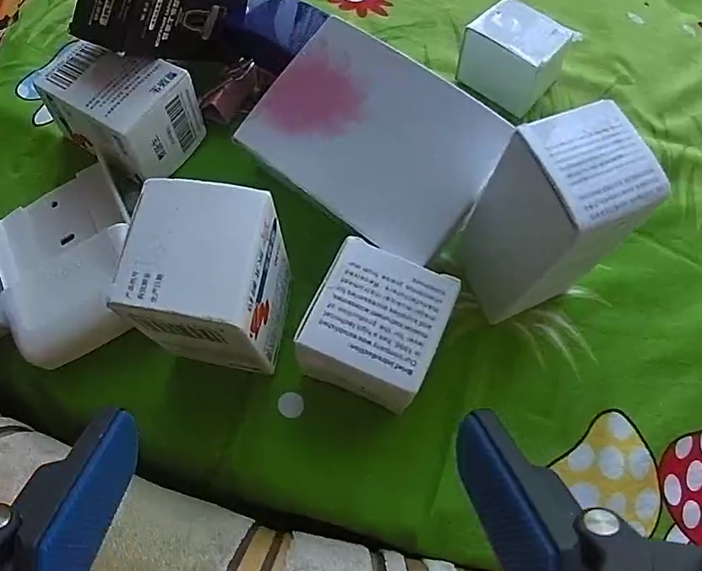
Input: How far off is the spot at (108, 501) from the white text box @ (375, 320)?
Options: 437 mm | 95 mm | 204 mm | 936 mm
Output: 95 mm
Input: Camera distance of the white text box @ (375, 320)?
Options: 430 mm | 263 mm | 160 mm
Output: 160 mm
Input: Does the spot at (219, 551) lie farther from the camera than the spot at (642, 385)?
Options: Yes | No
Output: No
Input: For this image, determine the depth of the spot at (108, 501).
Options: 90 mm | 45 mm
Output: 90 mm
